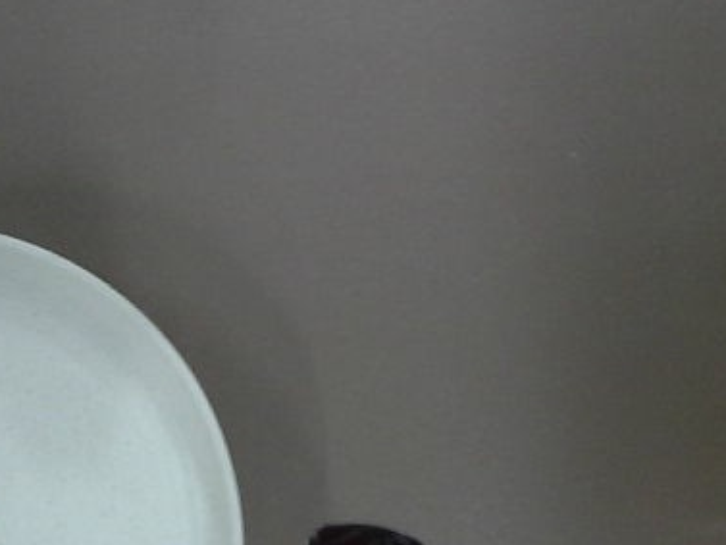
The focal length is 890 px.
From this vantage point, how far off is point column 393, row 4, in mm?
324mm from the camera.

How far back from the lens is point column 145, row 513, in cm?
Maybe 28.7cm.

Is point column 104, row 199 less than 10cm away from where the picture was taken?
No

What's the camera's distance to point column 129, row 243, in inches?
11.7in or so.

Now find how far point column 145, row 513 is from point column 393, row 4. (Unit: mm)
Roughly 197mm in a straight line.

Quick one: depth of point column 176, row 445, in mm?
About 286mm.

